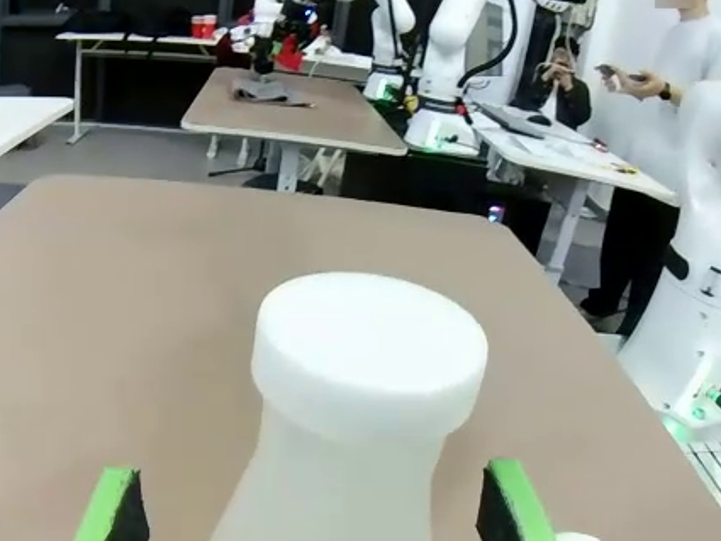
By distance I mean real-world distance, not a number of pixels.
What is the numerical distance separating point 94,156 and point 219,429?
393.5 centimetres

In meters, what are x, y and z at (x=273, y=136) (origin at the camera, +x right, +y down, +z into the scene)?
(-0.219, -0.346, 1.543)

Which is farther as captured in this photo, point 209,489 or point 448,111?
point 448,111

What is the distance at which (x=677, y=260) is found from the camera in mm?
647

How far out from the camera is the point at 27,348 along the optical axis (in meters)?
0.37

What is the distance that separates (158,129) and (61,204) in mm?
4255

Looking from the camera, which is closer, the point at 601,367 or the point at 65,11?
the point at 601,367

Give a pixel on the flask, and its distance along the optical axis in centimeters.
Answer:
[370, 365], 11.6 centimeters

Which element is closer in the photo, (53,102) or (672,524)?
(672,524)

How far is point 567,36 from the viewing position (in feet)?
13.45

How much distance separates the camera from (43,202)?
24.19 inches

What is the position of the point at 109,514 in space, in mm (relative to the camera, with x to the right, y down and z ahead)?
(-53, 52, 116)

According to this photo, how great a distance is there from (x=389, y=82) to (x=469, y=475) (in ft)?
7.28

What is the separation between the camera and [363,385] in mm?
112

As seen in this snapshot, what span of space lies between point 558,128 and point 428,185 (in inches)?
38.07

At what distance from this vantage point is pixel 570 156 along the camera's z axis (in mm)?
1859

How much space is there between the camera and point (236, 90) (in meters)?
1.95

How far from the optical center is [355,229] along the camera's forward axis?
2.198 ft
